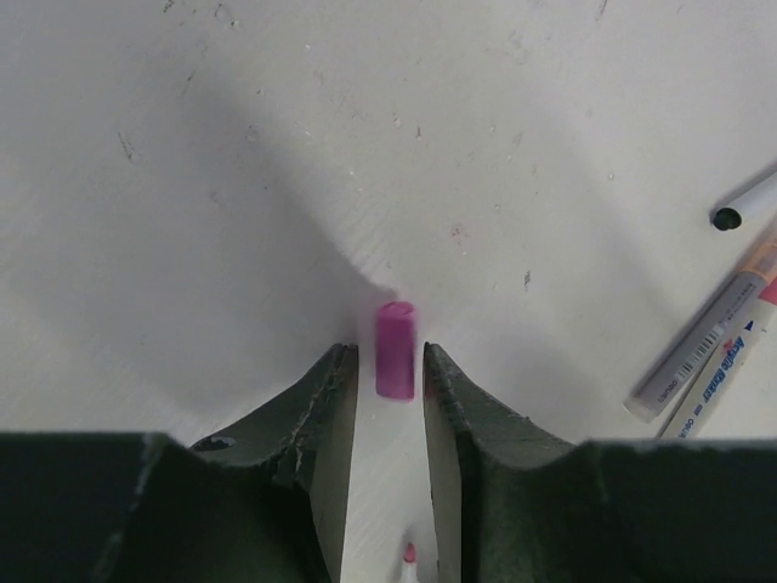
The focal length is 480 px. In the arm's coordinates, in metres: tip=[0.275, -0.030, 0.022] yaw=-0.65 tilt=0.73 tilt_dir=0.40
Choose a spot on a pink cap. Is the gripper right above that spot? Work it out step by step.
Pink cap: pixel (395, 321)
Going straight down, the gripper lands at: (389, 353)
Gap right in the picture ≈ 0.003 m
Gap up in the picture ≈ 0.010 m
Picture right, in the arm's axes = (cos(yaw), sin(yaw)) = (cos(-0.65), sin(-0.65)) = (0.796, -0.605)
Picture up, in the arm's axes = (-sin(yaw), cos(yaw)) = (0.605, 0.796)
Move = gap right × picture right + gap up × picture up = 0.003 × (0.796, -0.605) + 0.010 × (0.605, 0.796) = (0.008, 0.006) m
New position = tip + move = (0.275, -0.030) + (0.008, 0.006) = (0.283, -0.024) m
Distance to move = √(0.008² + 0.006²) = 0.010 m
Lined up (within 0.02 m)? 0.010 < 0.02, so yes
